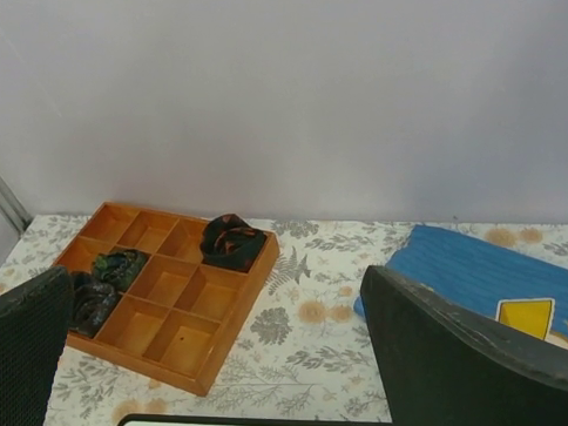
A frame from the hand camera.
Input: Which is the far one, the spot at 329,271 or the spot at 543,394?
A. the spot at 329,271
B. the spot at 543,394
Output: A
Input: Which is the far one, the spot at 137,163 or the spot at 425,128?
A. the spot at 137,163
B. the spot at 425,128
Output: A
Input: Which is the far one, the spot at 56,26 or the spot at 170,211?
A. the spot at 56,26
B. the spot at 170,211
Output: B
Input: Is the camera more than 41 cm away from the spot at 485,133?
A. No
B. Yes
Output: B
Input: What is the true 3D distance from the spot at 425,128 to the spot at 485,133?
A. 7 cm
B. 4 cm
C. 15 cm
D. 32 cm
Output: A
